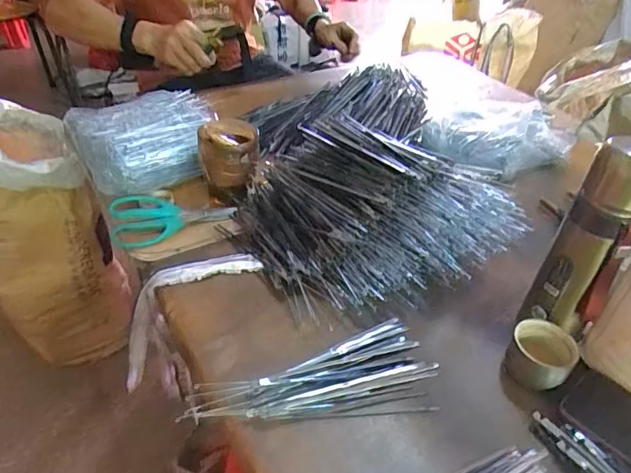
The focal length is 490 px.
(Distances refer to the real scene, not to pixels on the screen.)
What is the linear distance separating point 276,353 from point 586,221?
34.2cm

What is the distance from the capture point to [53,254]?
1008mm

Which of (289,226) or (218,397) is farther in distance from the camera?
(289,226)

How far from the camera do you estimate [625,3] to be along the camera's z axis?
7.178 feet

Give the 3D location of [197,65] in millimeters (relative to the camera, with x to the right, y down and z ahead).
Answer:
(-206, -299, 850)

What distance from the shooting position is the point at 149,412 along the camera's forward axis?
3.675 ft

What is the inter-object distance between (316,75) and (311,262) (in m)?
0.71

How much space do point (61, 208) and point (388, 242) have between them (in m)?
0.71

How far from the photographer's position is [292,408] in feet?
1.54

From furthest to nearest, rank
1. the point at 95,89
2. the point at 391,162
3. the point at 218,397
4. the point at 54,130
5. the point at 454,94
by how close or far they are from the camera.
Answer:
1. the point at 95,89
2. the point at 454,94
3. the point at 54,130
4. the point at 391,162
5. the point at 218,397

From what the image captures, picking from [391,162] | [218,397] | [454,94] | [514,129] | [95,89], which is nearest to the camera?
[218,397]

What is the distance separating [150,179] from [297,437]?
42.7cm

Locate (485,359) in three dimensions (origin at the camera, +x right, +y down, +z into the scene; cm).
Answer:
(19.1, 13.8, 54.7)

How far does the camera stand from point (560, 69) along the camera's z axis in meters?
1.48

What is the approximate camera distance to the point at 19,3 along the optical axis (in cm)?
174.2

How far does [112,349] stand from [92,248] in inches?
12.41

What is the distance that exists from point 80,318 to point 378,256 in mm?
830

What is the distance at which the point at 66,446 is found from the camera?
1074 millimetres

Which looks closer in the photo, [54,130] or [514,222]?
[514,222]

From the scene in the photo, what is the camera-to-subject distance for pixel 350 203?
1.963ft

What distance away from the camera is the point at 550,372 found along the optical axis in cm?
49.1

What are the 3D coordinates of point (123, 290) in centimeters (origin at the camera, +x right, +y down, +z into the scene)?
(-47.7, 13.5, 121.0)

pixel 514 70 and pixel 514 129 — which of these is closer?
pixel 514 129
